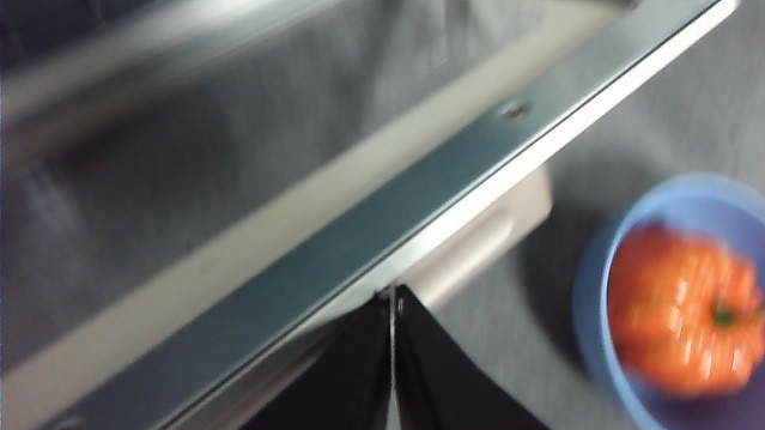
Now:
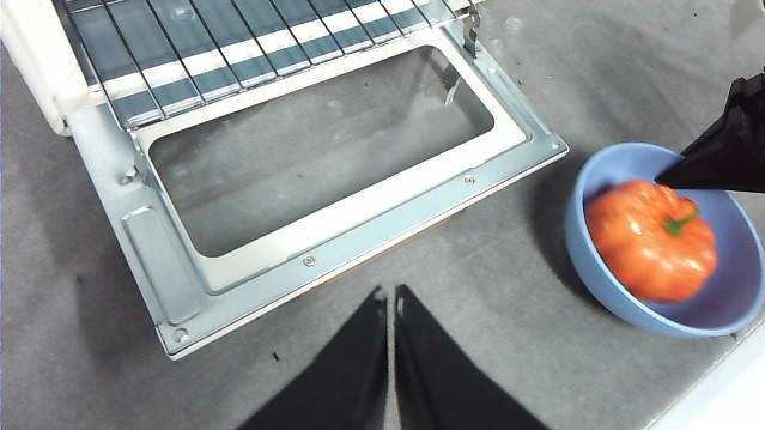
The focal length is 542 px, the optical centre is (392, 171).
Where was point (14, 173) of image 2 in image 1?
out of view
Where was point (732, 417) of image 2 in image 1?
out of view
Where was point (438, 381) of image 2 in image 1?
on the gripper
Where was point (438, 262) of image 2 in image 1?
hidden
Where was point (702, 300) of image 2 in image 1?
[749, 384]
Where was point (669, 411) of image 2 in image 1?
out of view
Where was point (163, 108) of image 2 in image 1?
out of view
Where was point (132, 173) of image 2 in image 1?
out of view
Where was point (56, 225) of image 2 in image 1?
out of view
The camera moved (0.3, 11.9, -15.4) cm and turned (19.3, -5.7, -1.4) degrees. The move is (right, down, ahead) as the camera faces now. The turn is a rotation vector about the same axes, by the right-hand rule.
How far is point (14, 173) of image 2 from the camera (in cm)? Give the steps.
Same point in image 1: out of view, so can't triangulate
Depth ≈ 34.5 cm
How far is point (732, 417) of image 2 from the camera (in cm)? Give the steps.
Same point in image 1: out of view, so can't triangulate
Depth ≈ 36.3 cm
